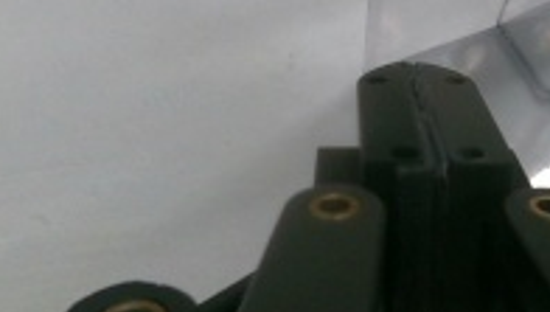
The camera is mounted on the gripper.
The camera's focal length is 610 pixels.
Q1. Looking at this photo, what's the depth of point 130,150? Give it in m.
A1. 0.145 meters

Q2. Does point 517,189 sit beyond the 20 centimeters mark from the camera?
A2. Nope

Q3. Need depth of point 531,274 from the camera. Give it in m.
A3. 0.068 meters

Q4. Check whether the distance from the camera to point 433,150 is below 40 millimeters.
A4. Nope

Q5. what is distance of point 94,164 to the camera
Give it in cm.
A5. 14.3 centimeters

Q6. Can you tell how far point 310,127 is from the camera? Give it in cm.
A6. 14.4 centimeters

